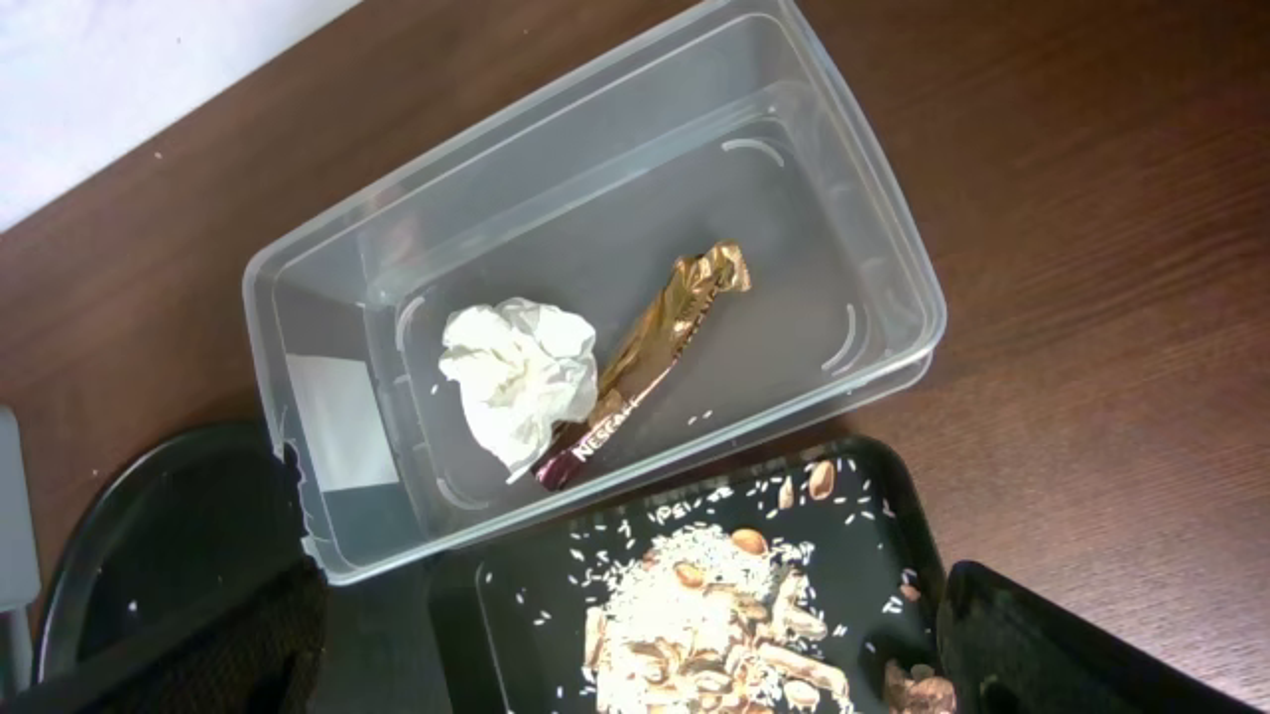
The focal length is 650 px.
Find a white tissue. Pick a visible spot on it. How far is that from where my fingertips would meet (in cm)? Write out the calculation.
Where the fingertips would meet: pixel (628, 591), depth ≈ 9.5 cm
White tissue: pixel (518, 359), depth ≈ 35.4 cm
Ahead = object depth - fingertip depth = 35.4 - 9.5 = 25.9 cm
Right of the fingertips ≈ -6.0 cm
Down from the fingertips ≈ -3.2 cm
Total distance = √(ahead² + right² + down²) = √(25.9² + (-6.0)² + (-3.2)²) = 26.8 cm
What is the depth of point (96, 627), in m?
0.481
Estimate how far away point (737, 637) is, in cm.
34.8
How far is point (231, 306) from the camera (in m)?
0.488
